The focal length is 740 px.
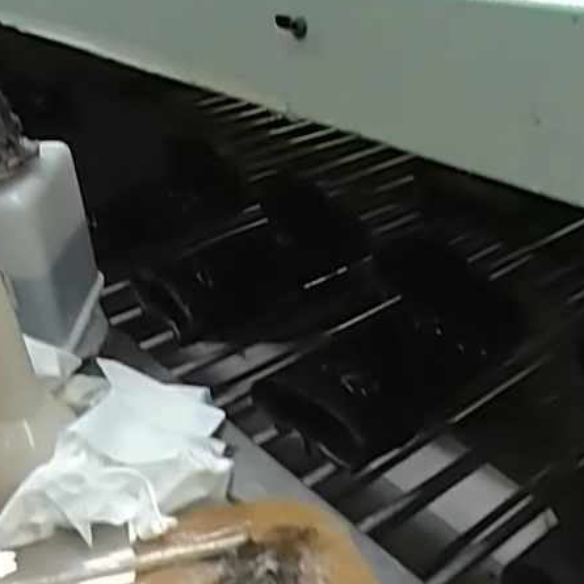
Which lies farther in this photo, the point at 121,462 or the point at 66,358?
the point at 66,358

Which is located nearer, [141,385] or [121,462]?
[121,462]

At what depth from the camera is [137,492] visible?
0.516 meters

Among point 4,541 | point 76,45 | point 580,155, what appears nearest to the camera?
point 580,155

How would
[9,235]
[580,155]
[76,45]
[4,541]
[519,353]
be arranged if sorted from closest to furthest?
[580,155], [4,541], [9,235], [76,45], [519,353]

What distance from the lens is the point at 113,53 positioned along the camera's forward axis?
60.3 centimetres

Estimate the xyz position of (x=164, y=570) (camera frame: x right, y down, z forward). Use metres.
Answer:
(-0.081, 0.178, 0.468)

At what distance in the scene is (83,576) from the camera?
1.507 feet

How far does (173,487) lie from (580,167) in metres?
0.328

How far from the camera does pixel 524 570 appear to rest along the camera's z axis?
1.582ft

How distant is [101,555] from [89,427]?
96 millimetres

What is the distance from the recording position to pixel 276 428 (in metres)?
0.656

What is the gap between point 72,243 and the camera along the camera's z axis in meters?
0.731

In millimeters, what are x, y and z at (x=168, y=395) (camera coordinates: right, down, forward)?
(-101, 85, 599)

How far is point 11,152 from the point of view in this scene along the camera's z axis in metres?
0.602

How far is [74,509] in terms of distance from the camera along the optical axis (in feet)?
1.597

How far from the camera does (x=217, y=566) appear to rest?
0.470 meters

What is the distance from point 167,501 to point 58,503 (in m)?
0.074

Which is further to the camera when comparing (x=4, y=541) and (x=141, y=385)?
(x=141, y=385)

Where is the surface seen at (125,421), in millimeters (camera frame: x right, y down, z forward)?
(-128, 100, 561)

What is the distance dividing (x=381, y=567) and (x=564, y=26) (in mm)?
344

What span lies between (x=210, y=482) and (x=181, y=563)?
59 mm

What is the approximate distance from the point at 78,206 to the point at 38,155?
75 millimetres
